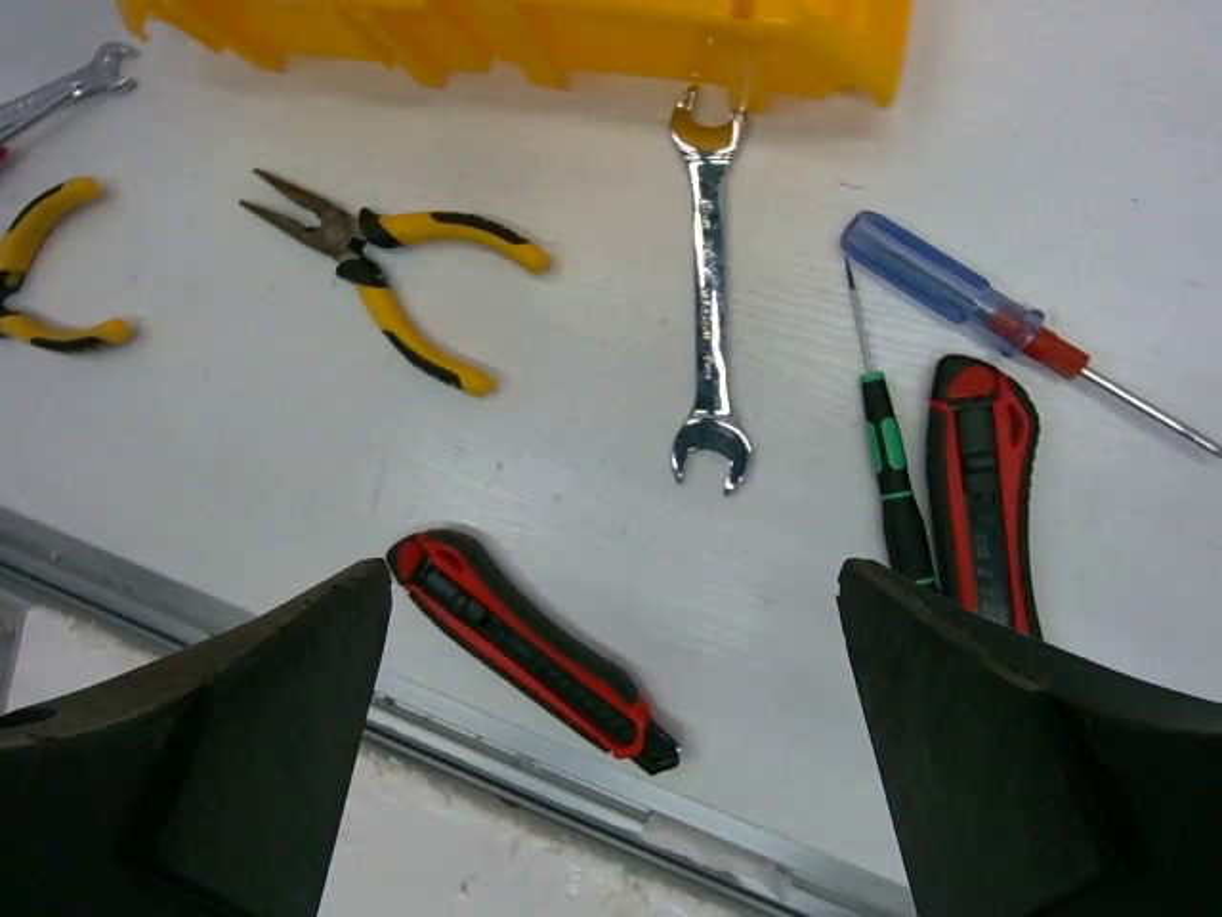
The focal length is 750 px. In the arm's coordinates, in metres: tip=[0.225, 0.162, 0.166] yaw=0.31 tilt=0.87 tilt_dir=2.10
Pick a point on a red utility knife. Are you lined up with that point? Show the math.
Red utility knife: pixel (443, 568)
Going straight down, the gripper lands at: (722, 515)
Offset right in the picture ≈ -0.123 m
Offset up in the picture ≈ -0.024 m
Picture right, in the arm's axes = (cos(yaw), sin(yaw)) = (cos(0.31), sin(0.31)) = (0.952, 0.305)
Picture up, in the arm's axes = (-sin(yaw), cos(yaw)) = (-0.305, 0.952)
Move = offset right * picture right + offset up * picture up = -0.123 * (0.952, 0.305) + (-0.024) * (-0.305, 0.952) = (-0.110, -0.060) m
Goal = tip + move = (0.225, 0.162) + (-0.110, -0.060) = (0.115, 0.102) m
Distance to move = sqrt((-0.110)^2 + (-0.060)^2) = 0.125 m
Lined up (within 0.02 m)? 0.125 >= 0.02, so no
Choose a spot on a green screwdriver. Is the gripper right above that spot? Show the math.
Green screwdriver: pixel (905, 535)
Going straight down, the gripper lands at: (722, 515)
Offset right in the picture ≈ 0.072 m
Offset up in the picture ≈ -0.006 m
Picture right, in the arm's axes = (cos(yaw), sin(yaw)) = (cos(0.31), sin(0.31)) = (0.952, 0.305)
Picture up, in the arm's axes = (-sin(yaw), cos(yaw)) = (-0.305, 0.952)
Move = offset right * picture right + offset up * picture up = 0.072 * (0.952, 0.305) + (-0.006) * (-0.305, 0.952) = (0.070, 0.016) m
Goal = tip + move = (0.225, 0.162) + (0.070, 0.016) = (0.295, 0.178) m
Distance to move = sqrt(0.070^2 + 0.016^2) = 0.072 m
Lined up (within 0.02 m)? 0.072 >= 0.02, so no
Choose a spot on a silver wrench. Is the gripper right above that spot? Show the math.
Silver wrench: pixel (100, 75)
Going straight down, the gripper lands at: (722, 515)
Offset right in the picture ≈ -0.319 m
Offset up in the picture ≈ 0.228 m
Picture right, in the arm's axes = (cos(yaw), sin(yaw)) = (cos(0.31), sin(0.31)) = (0.952, 0.305)
Picture up, in the arm's axes = (-sin(yaw), cos(yaw)) = (-0.305, 0.952)
Move = offset right * picture right + offset up * picture up = -0.319 * (0.952, 0.305) + 0.228 * (-0.305, 0.952) = (-0.373, 0.120) m
Goal = tip + move = (0.225, 0.162) + (-0.373, 0.120) = (-0.148, 0.282) m
Distance to move = sqrt((-0.373)^2 + 0.120^2) = 0.392 m
Lined up (within 0.02 m)? 0.392 >= 0.02, so no
